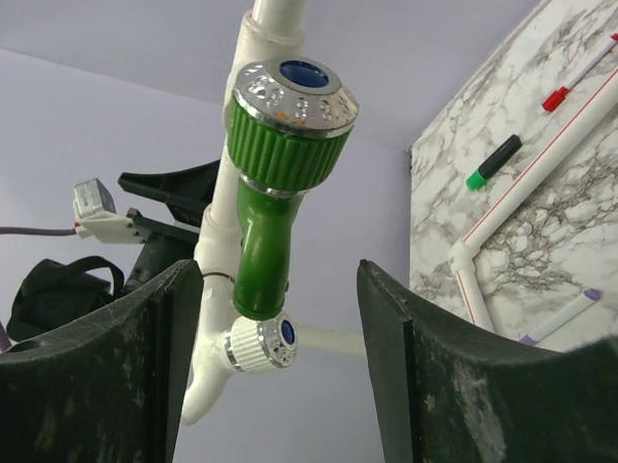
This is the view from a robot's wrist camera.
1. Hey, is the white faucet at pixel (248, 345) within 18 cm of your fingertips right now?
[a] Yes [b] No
[a]
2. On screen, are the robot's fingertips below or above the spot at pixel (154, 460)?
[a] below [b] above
[b]
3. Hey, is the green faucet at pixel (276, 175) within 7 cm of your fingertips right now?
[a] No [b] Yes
[b]
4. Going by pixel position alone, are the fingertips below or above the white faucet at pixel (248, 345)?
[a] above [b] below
[a]
